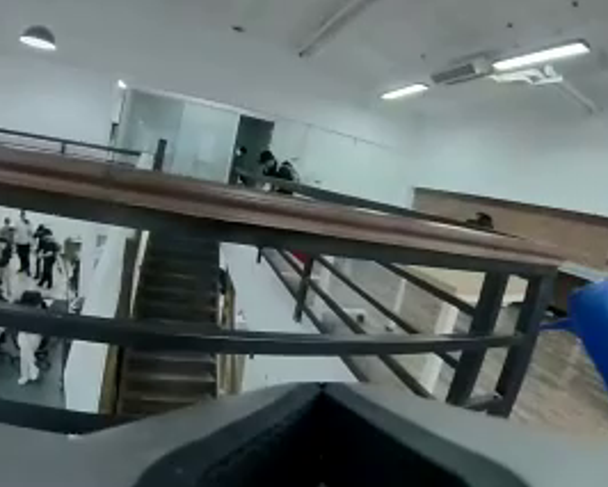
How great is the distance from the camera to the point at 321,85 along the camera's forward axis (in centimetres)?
633.8

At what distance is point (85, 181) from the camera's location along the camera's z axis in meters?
0.40

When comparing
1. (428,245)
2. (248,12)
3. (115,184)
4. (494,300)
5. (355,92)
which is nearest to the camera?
(115,184)

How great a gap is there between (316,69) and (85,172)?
670.5 centimetres

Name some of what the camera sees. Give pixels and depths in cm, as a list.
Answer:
- handrail (152,195): 43.6 cm

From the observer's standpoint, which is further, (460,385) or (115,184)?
(460,385)

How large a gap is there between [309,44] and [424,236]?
5.90 meters

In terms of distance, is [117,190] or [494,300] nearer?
[117,190]

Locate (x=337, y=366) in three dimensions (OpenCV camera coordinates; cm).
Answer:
(17.9, 68.4, 185.8)

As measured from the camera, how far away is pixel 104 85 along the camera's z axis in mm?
5330

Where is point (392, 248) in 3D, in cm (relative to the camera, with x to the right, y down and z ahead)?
(15.1, 0.9, 58.2)

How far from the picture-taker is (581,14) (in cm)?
248.7

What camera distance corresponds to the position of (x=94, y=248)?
5822 millimetres

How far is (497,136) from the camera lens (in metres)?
5.04

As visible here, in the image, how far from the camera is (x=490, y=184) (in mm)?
5156

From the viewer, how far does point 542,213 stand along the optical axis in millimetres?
4273

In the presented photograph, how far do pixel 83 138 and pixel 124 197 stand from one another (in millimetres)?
6661

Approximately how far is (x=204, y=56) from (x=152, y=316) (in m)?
4.54
